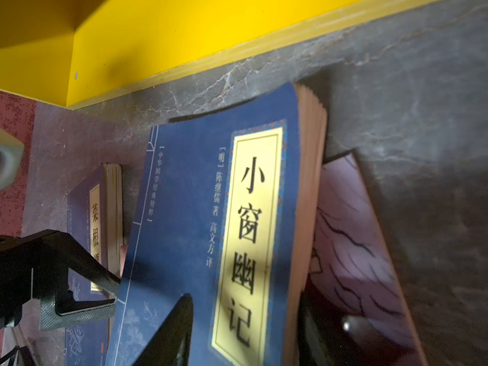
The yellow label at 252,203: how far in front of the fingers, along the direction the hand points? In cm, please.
1.9

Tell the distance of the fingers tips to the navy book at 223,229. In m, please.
0.032

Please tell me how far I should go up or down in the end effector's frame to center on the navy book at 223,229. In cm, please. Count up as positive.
2.1

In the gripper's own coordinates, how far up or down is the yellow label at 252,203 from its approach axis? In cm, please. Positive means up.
3.7

